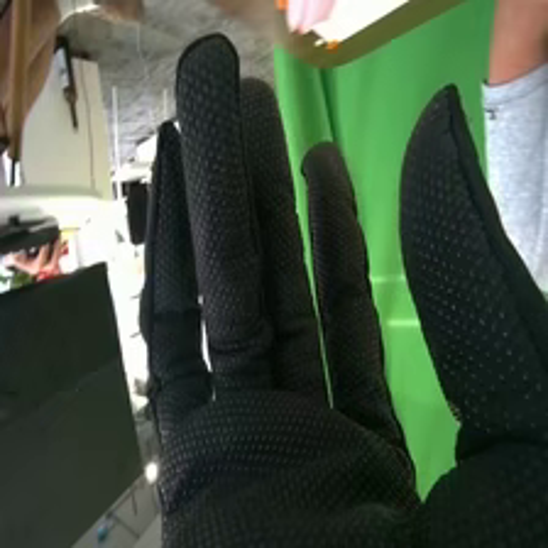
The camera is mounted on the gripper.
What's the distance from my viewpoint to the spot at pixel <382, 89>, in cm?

100.8

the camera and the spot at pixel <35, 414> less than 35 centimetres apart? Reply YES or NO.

NO

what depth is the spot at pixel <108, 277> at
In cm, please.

87.1

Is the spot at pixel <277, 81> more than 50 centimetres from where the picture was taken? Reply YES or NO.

YES

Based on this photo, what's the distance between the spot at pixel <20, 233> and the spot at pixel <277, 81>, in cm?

77.8

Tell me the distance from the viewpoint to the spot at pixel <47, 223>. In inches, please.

27.5

